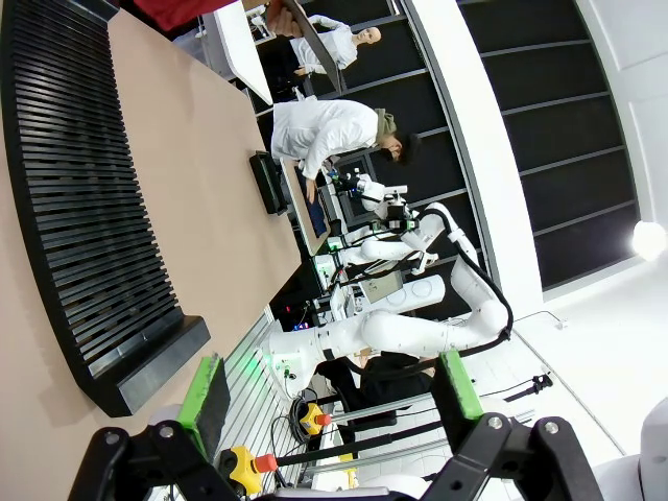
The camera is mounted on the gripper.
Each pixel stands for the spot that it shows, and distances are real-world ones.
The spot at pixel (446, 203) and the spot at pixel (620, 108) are 3.27 m apart.
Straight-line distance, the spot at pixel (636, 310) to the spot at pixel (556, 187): 2.09 m.
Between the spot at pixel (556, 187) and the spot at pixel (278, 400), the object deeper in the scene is the spot at pixel (556, 187).
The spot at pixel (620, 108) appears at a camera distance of 4.22 m.
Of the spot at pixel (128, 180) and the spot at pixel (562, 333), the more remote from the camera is the spot at pixel (562, 333).
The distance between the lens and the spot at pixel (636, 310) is 3.68 m.
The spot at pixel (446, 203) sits 5.06 m from the camera.
